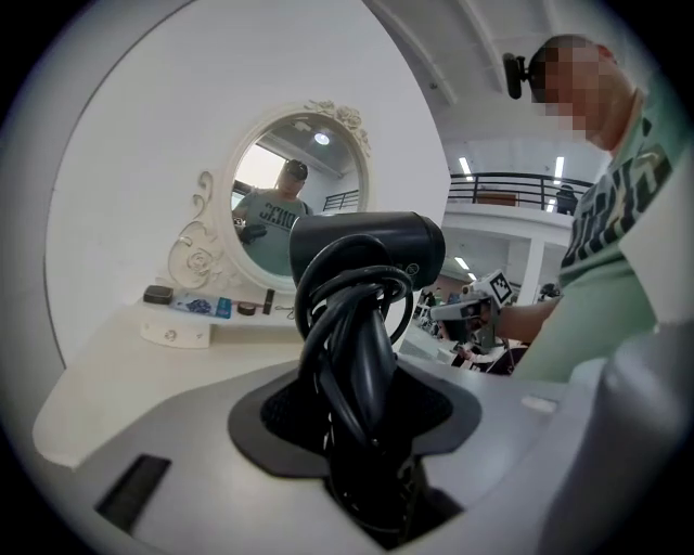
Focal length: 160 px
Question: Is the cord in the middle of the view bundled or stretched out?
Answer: Bundled

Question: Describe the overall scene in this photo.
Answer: A wide, round fisheye view shows a white vanity table with an ornate framed mirror and a few small items on its ledge. A black object with a bundled cord is in the middle, close to the camera. A person in a green shirt stands on the right, in a bright indoor space with a railed upper level behind.

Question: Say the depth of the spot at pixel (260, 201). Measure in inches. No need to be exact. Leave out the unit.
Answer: 17

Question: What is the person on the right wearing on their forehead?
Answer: A small black device

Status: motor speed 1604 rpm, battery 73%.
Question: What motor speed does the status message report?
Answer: 1604 rpm

